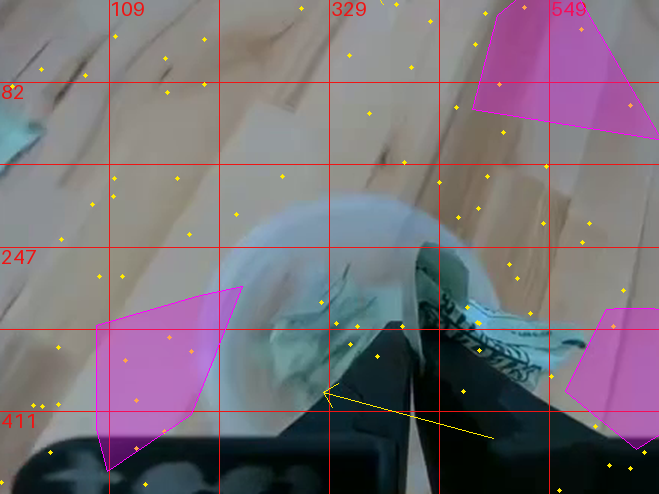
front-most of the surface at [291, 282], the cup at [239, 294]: The cup at [239, 294]
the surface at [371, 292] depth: 8.2 inches
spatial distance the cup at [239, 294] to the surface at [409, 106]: 6.0 inches
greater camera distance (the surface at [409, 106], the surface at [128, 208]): The surface at [409, 106]
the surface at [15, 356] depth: 7.9 inches
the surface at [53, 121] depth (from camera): 9.4 inches
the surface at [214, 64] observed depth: 10.3 inches
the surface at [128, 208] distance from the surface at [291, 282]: 3.2 inches
